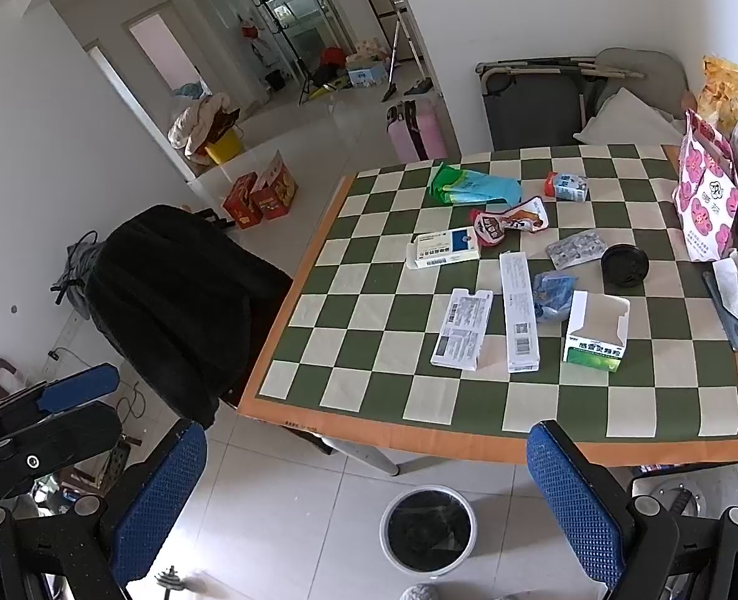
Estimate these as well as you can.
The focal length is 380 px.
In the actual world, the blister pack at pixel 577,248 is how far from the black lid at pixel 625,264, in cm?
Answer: approx. 9.6cm
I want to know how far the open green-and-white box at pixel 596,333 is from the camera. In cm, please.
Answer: approx. 43.3cm
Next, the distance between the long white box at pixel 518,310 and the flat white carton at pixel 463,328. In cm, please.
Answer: approx. 9.7cm
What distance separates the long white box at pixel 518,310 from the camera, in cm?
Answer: approx. 55.0cm
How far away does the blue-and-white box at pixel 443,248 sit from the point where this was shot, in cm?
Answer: approx. 71.6cm
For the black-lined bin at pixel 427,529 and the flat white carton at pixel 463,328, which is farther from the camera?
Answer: the black-lined bin
